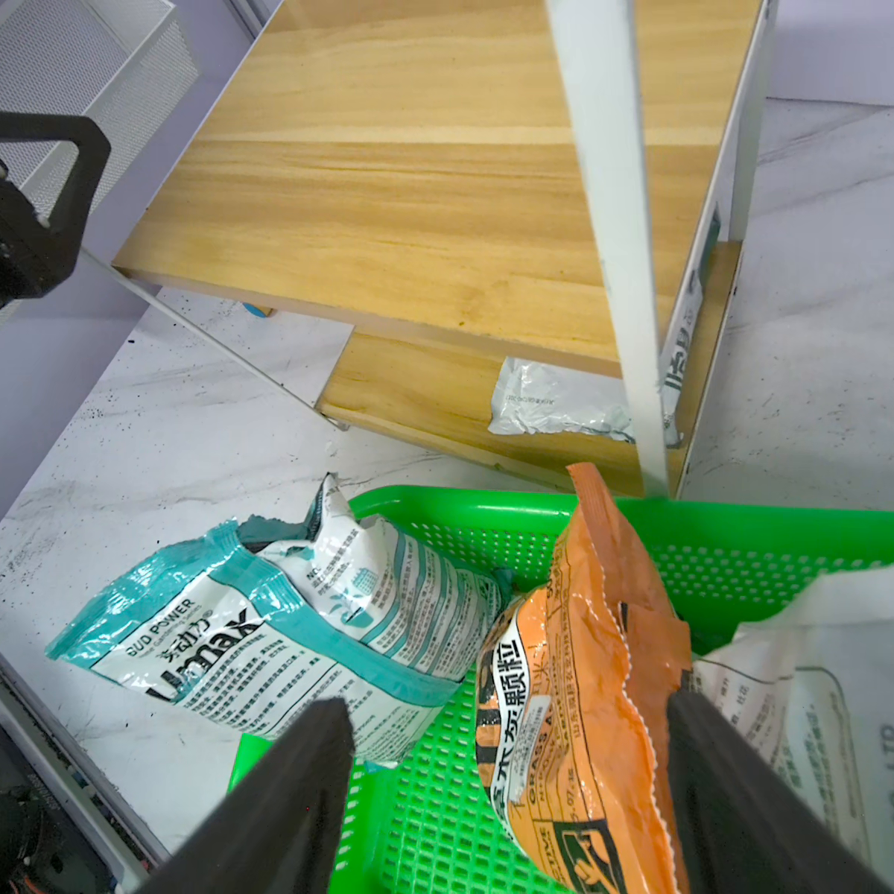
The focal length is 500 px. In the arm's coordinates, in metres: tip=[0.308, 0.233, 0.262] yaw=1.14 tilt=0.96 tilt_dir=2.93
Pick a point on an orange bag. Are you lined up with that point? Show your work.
Orange bag: pixel (585, 659)
Where the gripper would land if lowered vertically: (579, 717)
Gap right in the picture ≈ 0.003 m
Gap up in the picture ≈ 0.017 m
Picture right, in the arm's axes = (cos(yaw), sin(yaw)) = (cos(1.14), sin(1.14)) = (0.418, 0.909)
Picture up, in the arm's axes = (-sin(yaw), cos(yaw)) = (-0.909, 0.418)
Move = gap right × picture right + gap up × picture up = 0.003 × (0.418, 0.909) + 0.017 × (-0.909, 0.418) = (-0.014, 0.010) m
Target = tip + move = (0.308, 0.233) + (-0.014, 0.010) = (0.294, 0.243) m
Length of the move = √((-0.014)² + 0.010²) = 0.017 m
Lined up (within 0.02 m)? 0.017 < 0.02, so yes
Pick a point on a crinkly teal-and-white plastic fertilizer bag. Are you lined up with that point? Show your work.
Crinkly teal-and-white plastic fertilizer bag: pixel (263, 619)
Where the gripper would land if lowered vertically: (579, 717)
Gap right in the picture ≈ -0.122 m
Gap up in the picture ≈ 0.031 m
Picture right, in the arm's axes = (cos(yaw), sin(yaw)) = (cos(1.14), sin(1.14)) = (0.418, 0.909)
Picture up, in the arm's axes = (-sin(yaw), cos(yaw)) = (-0.909, 0.418)
Move = gap right × picture right + gap up × picture up = -0.122 × (0.418, 0.909) + 0.031 × (-0.909, 0.418) = (-0.079, -0.098) m
Target = tip + move = (0.308, 0.233) + (-0.079, -0.098) = (0.229, 0.135) m
Length of the move = √((-0.079)² + (-0.098)²) = 0.126 m
Lined up (within 0.02 m)? 0.126 ≥ 0.02, so no
